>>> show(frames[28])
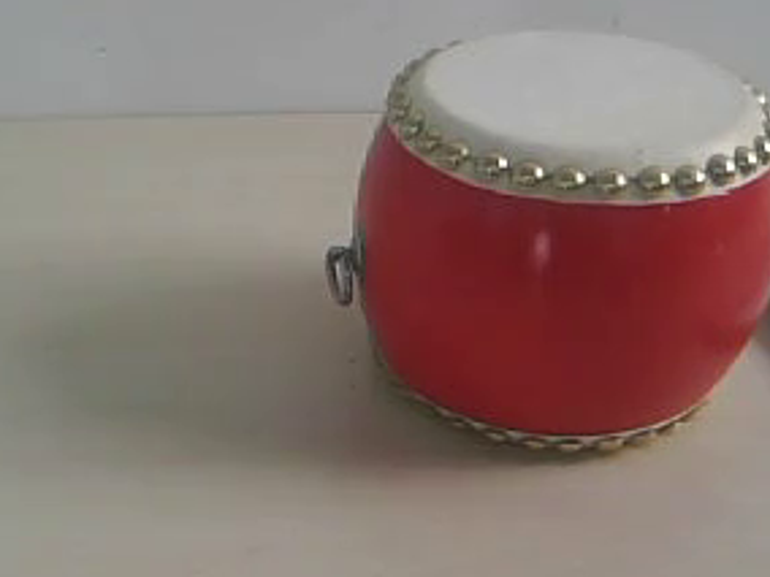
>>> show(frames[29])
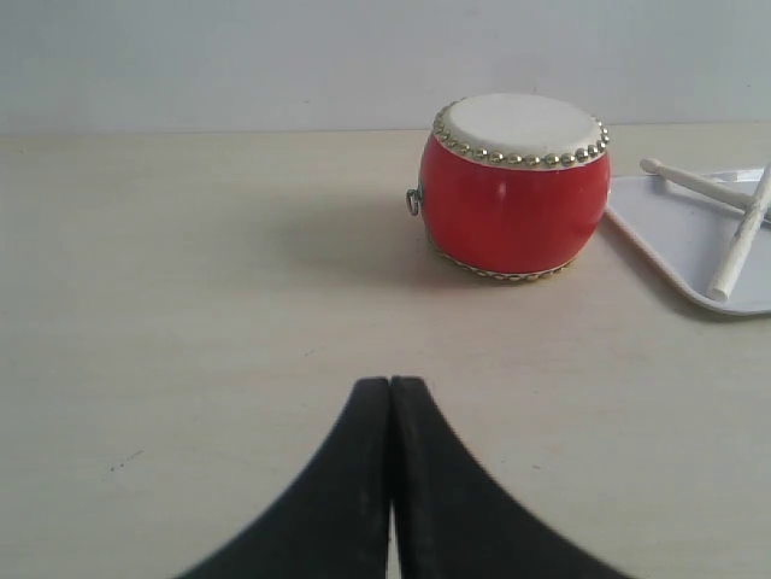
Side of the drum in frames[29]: right.
